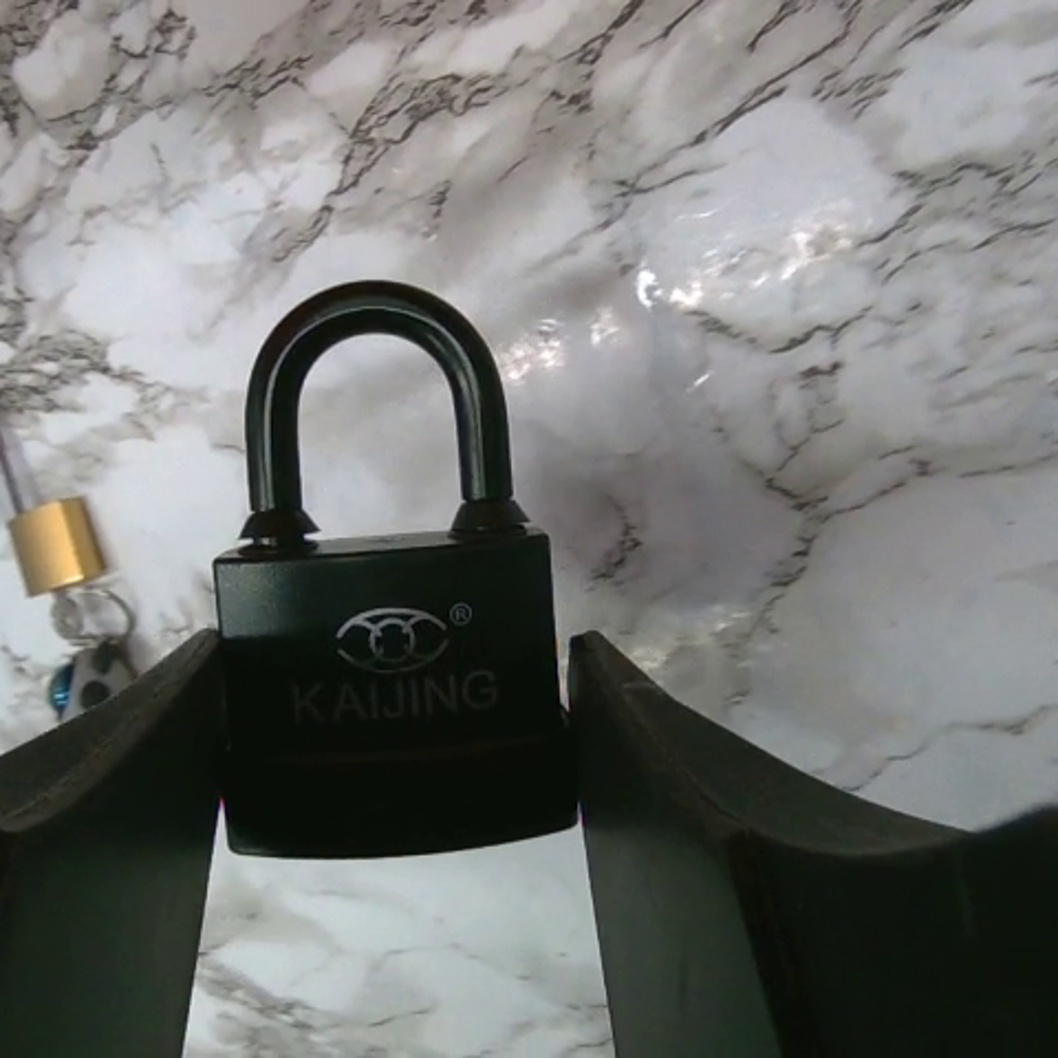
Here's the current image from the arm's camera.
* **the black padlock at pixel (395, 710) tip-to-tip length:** 8.9 cm.
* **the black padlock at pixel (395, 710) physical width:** 5.0 cm.
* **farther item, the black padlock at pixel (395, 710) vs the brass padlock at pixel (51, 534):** The brass padlock.
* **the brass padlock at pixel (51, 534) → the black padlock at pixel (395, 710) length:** 18.1 cm.
